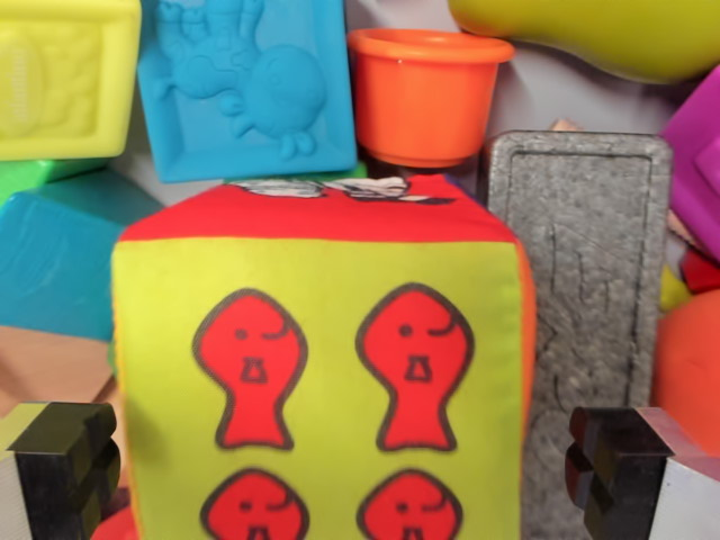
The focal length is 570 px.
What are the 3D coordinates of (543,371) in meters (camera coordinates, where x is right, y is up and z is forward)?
(0.053, -0.030, 0.171)

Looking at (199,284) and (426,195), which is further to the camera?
(426,195)

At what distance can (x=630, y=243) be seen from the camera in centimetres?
16.4

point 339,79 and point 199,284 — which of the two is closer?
point 199,284

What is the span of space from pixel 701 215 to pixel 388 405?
0.13 meters

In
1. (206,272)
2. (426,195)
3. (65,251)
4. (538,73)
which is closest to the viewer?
(206,272)

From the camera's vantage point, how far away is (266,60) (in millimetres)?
151

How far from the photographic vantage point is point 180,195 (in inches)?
8.33

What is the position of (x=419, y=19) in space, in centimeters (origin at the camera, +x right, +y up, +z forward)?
(1.7, 8.6, 19.5)

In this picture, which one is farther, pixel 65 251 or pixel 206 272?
pixel 65 251

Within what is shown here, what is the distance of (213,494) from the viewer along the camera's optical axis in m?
0.11

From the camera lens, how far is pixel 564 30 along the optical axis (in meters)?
0.17

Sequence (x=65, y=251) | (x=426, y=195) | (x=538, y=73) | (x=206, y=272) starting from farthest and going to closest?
(x=538, y=73) → (x=65, y=251) → (x=426, y=195) → (x=206, y=272)

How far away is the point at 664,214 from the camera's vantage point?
161mm

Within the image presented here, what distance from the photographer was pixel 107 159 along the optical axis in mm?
202

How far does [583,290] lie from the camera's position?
167 millimetres

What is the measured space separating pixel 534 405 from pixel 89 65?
15.5cm

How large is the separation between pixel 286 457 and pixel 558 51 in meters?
0.16

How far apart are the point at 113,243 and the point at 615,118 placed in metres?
0.17

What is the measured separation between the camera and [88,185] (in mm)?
186

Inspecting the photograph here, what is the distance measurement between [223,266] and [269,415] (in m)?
0.03

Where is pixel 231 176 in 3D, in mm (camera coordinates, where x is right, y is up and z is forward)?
(-37, 26, 157)

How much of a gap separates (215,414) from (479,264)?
0.06m
